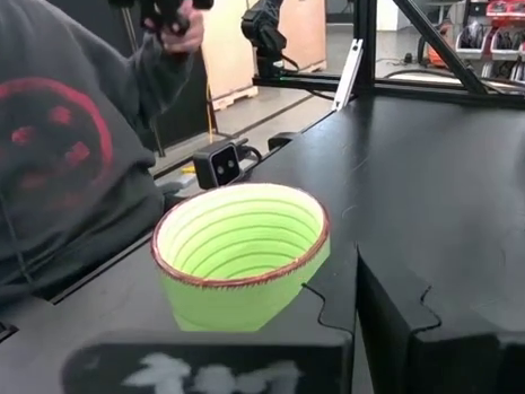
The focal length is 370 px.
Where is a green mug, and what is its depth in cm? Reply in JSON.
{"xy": [239, 245], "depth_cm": 22.8}
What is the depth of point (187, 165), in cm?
260.5
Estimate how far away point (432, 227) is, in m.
0.35
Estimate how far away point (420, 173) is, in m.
0.45
